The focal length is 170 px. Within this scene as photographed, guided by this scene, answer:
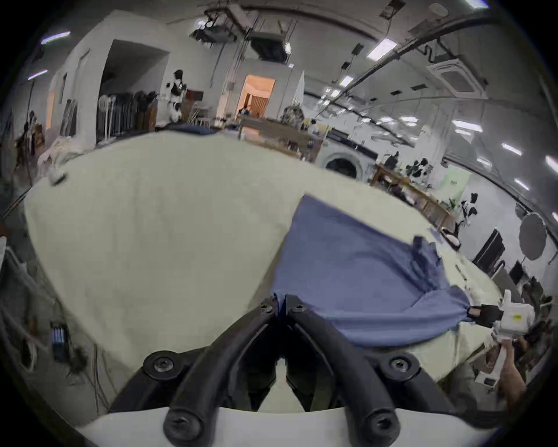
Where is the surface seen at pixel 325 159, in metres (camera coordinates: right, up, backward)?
(0.463, 0.644, -1.523)

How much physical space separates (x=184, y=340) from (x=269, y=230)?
0.771 feet

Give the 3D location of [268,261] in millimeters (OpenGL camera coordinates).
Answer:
(-16, -58, -256)

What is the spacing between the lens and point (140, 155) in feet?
1.314

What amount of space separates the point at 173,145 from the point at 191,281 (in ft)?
2.095

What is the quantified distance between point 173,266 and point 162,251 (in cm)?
3.2

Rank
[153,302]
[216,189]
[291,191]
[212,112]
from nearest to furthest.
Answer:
[153,302] → [216,189] → [291,191] → [212,112]

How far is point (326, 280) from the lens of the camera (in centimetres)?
20.5

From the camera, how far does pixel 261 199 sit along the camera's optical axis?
40.2 centimetres

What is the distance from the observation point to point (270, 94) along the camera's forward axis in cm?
505.6

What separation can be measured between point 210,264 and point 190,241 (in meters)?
0.055

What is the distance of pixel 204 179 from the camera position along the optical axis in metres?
0.393

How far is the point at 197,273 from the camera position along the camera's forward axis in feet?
0.649

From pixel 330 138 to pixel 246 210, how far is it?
4.691 ft

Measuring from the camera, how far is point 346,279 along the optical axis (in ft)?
0.709

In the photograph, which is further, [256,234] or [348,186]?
[348,186]

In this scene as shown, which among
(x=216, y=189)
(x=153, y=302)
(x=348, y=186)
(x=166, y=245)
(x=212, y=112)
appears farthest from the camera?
(x=212, y=112)

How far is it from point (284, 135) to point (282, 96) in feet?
16.730

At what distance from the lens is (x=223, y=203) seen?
0.338 m

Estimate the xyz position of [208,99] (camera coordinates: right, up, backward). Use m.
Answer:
(-2.509, 4.423, -4.484)

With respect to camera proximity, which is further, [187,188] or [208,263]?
[187,188]

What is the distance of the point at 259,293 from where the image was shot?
206 millimetres
